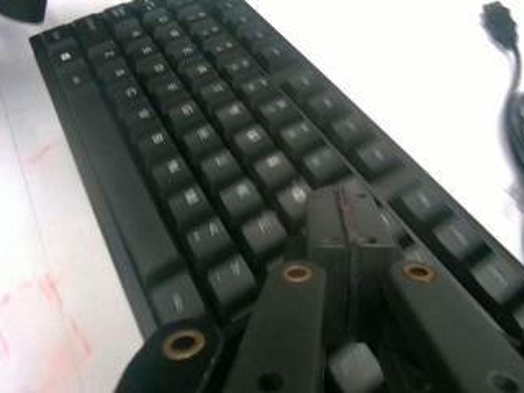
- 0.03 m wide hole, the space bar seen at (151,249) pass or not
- yes
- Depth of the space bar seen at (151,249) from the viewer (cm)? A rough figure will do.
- 14 cm
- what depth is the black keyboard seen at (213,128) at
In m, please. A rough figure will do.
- 0.17 m
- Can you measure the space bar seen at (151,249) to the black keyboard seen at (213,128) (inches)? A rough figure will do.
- 3 in
